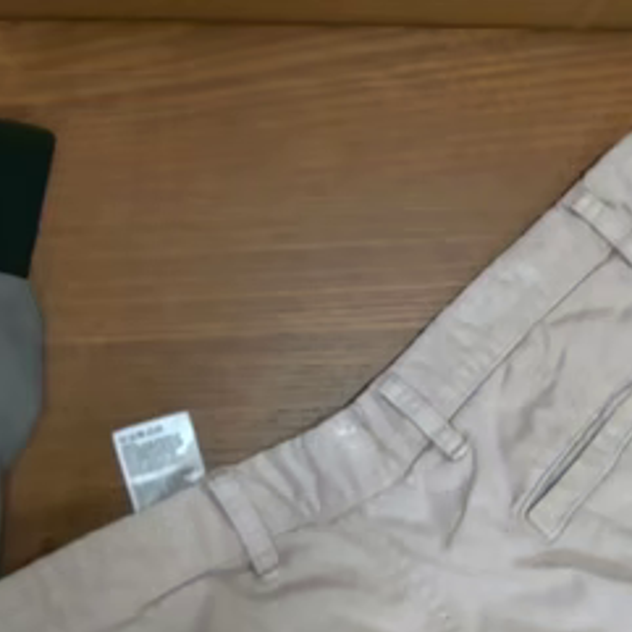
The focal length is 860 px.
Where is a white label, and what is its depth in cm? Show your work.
Pixel: (161, 457)
Edge pixels: (124, 471), (197, 447)
Span in pixels = √((197 − 124)² + (471 − 447)²) = 77 px
True span ≈ 3.5 cm
Depth = focal length × true span ÷ span in pixels = 860 × 3.5 ÷ 77 = 39.1 cm
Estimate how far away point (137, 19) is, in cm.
43.2
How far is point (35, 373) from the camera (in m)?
0.382
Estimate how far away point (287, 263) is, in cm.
42.7
